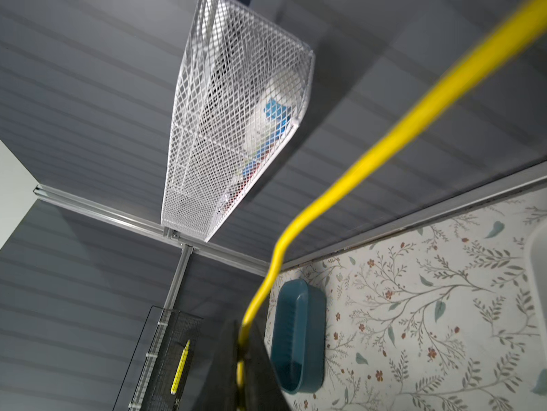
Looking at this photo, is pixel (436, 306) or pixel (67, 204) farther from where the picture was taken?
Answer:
pixel (67, 204)
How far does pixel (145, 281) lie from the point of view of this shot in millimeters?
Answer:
784 mm
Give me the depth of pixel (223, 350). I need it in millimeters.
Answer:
73 mm
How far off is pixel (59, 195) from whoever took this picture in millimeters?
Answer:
726 mm
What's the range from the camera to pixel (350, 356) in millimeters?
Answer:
512 mm
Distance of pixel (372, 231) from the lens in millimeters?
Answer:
589 mm
